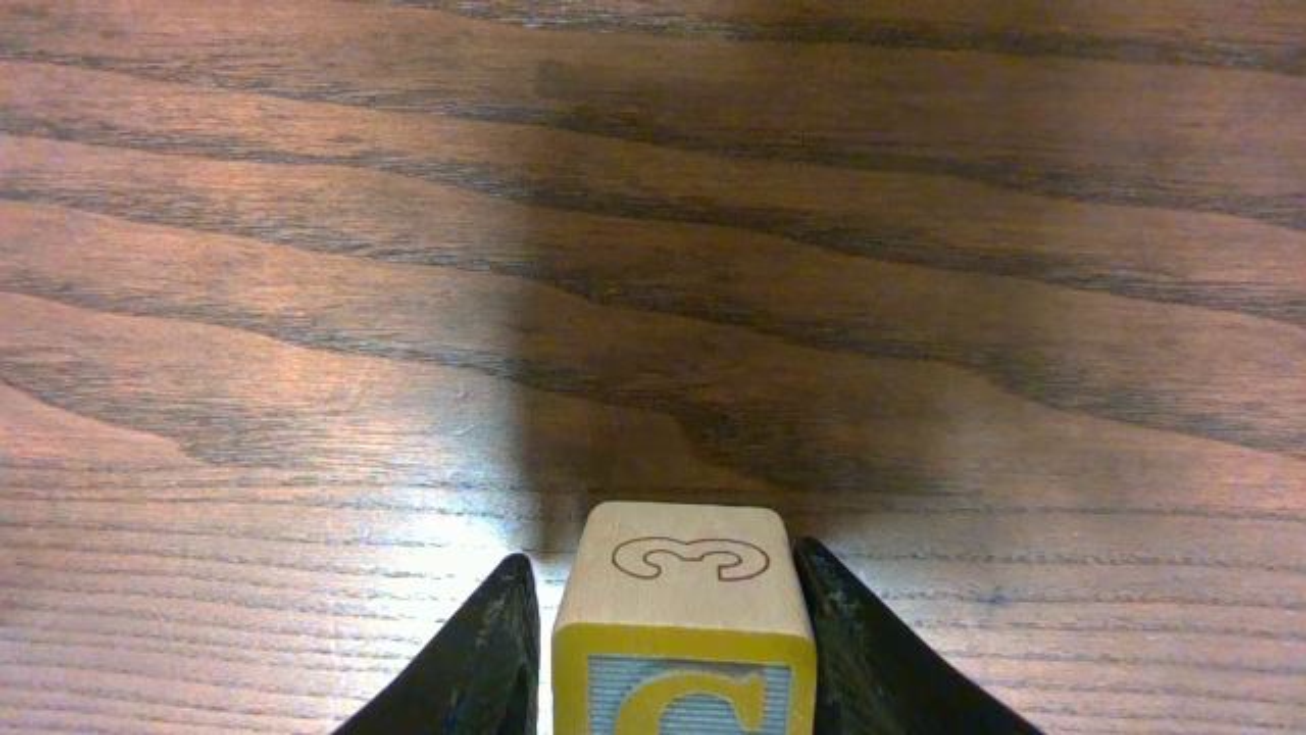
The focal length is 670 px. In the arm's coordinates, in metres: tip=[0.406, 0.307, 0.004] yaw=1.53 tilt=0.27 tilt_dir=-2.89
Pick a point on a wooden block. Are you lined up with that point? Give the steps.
Wooden block: at (684, 599)
Spot straight below the gripper: (645, 607)
Error right in the picture ≈ 0.006 m
Error up in the picture ≈ 0.010 m
Picture right, in the arm's axes = (cos(yaw), sin(yaw)) = (cos(1.53), sin(1.53)) = (0.041, 0.999)
Picture up, in the arm's axes = (-sin(yaw), cos(yaw)) = (-0.999, 0.041)
Move = error right × picture right + error up × picture up = 0.006 × (0.041, 0.999) + 0.010 × (-0.999, 0.041) = (-0.010, 0.006) m
New position = tip + move = (0.406, 0.307) + (-0.010, 0.006) = (0.396, 0.313) m
Length of the move = √((-0.010)² + 0.006²) = 0.012 m
Lined up (within 0.02 m)? 0.012 < 0.02, so yes
